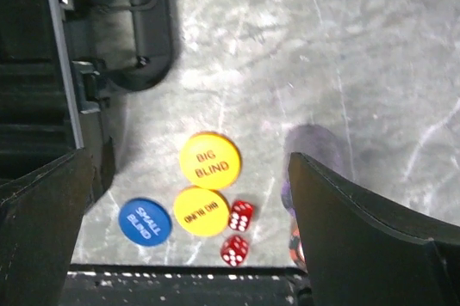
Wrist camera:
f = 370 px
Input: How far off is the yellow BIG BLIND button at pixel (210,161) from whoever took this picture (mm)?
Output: About 298 millimetres from the camera.
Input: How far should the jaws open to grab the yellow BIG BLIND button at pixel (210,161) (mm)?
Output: I'd say 49 millimetres.
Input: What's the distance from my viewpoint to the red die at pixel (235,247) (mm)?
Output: Depth: 309 millimetres.
